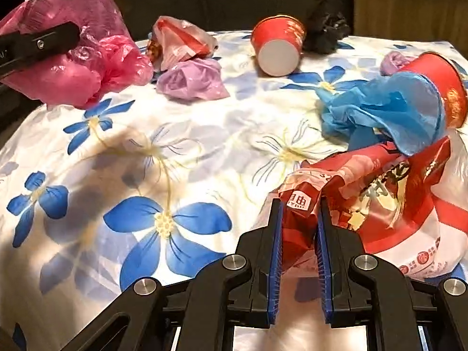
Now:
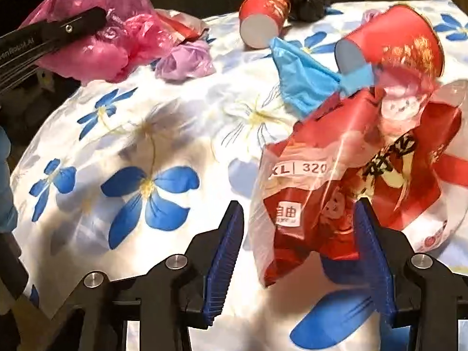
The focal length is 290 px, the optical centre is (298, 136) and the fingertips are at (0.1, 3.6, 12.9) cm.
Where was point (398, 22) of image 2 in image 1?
[434, 72]
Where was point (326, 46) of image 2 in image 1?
[349, 83]
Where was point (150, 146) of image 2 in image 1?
[162, 174]
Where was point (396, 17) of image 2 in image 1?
[431, 66]
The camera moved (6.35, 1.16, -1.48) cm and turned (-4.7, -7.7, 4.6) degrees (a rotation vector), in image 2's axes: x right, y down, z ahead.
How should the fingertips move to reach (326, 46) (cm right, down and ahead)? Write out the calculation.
Match in image 1: (349, 83)
Lens distortion: small
Corrected for the turn = (349, 83) rotated by (4.7, 7.7, -4.6) degrees = (386, 50)
Parallax in x = 386 − 326 = 60 px
Pixels from centre = 386 − 298 = 88 px
Depth = (focal length × move right − pixels from centre × move ahead) ÷ parallax = (290 × 6.35 − 88 × (-1.48)) ÷ 60 = (1841.5 − (-130.24)) ÷ 60 = 1971.74 ÷ 60 = 32.9 cm
Right of the camera ≈ 3.3 cm
Down from the camera ≈ -10.5 cm
Offset = (right, down, depth) − fingertips = (3.3, -10.5, 32.9) − (0.1, 3.6, 12.9) = (3.2, -14.1, 20.0) cm
Between the fingers? no
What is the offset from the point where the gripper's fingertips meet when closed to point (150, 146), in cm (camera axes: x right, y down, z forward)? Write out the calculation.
Match in image 1: (162, 174)
Lens distortion: too large to triangulate
Depth by eye ≈ 26.2 cm
Right of the camera ≈ -14.8 cm
Down from the camera ≈ 1.0 cm
Offset = (right, down, depth) − fingertips = (-14.8, 1.0, 26.2) − (0.1, 3.6, 12.9) = (-14.9, -2.6, 13.3) cm
Between the fingers? no
